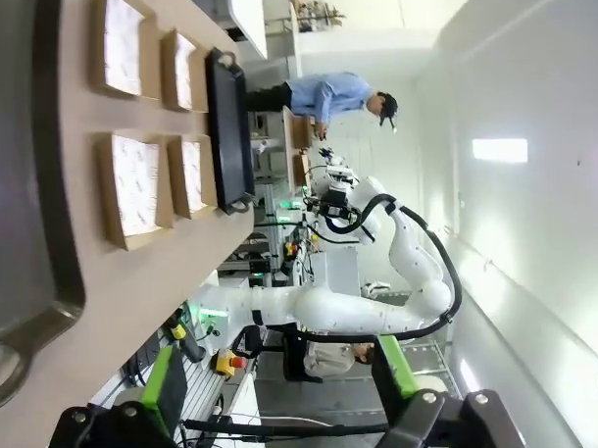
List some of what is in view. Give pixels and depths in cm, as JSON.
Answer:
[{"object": "boxes", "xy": [133, 188], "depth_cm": 44.3}, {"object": "black tray", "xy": [231, 134], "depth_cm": 91.8}]

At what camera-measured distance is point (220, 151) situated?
0.76 metres

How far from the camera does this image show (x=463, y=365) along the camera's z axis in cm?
339.7

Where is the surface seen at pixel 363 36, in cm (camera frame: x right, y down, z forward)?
(80.4, -233.2, 395.3)

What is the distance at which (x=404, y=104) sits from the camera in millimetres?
4554

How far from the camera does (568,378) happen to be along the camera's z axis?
5.387ft

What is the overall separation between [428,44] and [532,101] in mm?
2164

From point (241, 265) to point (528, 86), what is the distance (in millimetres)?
2590

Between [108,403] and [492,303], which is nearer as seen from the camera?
[108,403]

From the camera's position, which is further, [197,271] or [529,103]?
[529,103]

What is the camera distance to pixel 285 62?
380.4 centimetres

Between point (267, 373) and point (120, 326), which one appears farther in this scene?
point (267, 373)

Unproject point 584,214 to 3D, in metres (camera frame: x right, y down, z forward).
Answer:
(1.732, -0.064, 1.651)

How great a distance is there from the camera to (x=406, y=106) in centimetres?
455.5

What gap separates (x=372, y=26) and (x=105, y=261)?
452.8 cm

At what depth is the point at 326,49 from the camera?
404.4 cm

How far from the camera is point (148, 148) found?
1.563 ft

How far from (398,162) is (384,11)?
2.04 m
